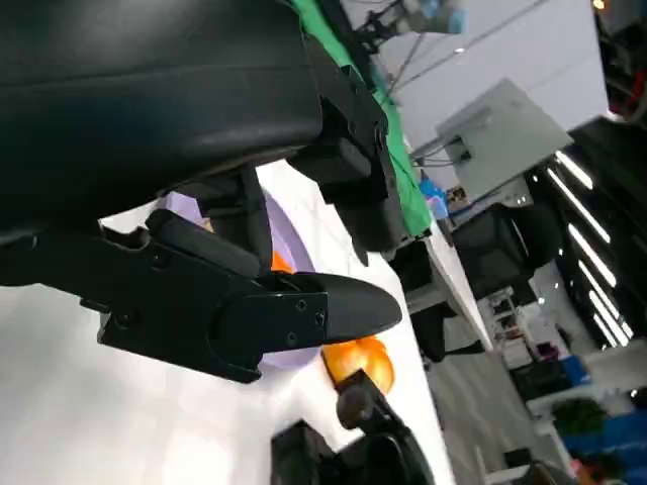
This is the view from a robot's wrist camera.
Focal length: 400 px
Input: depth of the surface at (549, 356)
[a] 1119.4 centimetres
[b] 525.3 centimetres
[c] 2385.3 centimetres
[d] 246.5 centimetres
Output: [b] 525.3 centimetres
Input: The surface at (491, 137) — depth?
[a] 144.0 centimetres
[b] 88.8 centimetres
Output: [a] 144.0 centimetres
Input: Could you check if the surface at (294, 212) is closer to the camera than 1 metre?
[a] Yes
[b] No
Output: [a] Yes
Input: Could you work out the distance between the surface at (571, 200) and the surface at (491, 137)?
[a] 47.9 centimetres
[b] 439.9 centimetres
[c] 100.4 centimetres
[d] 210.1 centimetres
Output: [b] 439.9 centimetres
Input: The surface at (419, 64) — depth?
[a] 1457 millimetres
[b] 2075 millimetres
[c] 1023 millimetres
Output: [b] 2075 millimetres
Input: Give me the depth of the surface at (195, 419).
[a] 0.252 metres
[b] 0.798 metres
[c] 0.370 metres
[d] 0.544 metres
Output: [a] 0.252 metres
